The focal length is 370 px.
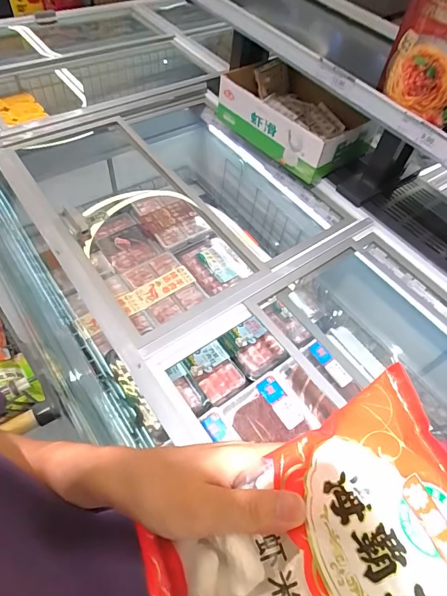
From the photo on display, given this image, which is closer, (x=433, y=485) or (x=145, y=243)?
(x=433, y=485)

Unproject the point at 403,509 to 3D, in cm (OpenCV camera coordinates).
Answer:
(10.1, 12.0, 20.8)

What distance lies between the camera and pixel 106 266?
3.541 ft

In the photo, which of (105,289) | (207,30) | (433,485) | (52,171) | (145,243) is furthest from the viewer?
(207,30)

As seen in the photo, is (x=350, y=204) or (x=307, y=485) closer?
(x=307, y=485)

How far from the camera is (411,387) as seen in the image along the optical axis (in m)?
0.254

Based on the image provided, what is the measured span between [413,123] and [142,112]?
0.767 meters

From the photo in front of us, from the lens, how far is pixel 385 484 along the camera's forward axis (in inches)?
8.53

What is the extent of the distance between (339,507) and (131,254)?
1.040 meters

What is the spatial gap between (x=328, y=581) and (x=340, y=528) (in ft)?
0.087

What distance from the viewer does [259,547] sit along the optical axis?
223 mm

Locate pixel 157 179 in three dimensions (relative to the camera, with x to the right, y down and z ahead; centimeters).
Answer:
(-22.1, -39.8, 123.4)

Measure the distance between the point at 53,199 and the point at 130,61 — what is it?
1.049m

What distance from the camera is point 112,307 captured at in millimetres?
727

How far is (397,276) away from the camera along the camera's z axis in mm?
875

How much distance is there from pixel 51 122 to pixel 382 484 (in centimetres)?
111.7

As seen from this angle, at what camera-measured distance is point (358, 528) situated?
0.209m

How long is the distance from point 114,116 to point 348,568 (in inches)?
45.54

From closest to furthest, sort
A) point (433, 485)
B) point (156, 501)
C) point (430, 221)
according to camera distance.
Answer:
point (433, 485) → point (156, 501) → point (430, 221)

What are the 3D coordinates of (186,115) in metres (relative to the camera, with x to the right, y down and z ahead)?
(-0.119, -0.584, 1.182)

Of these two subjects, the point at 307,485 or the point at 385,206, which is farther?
the point at 385,206

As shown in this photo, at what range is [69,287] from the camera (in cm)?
100.4

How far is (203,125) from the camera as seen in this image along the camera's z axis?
1.195 metres
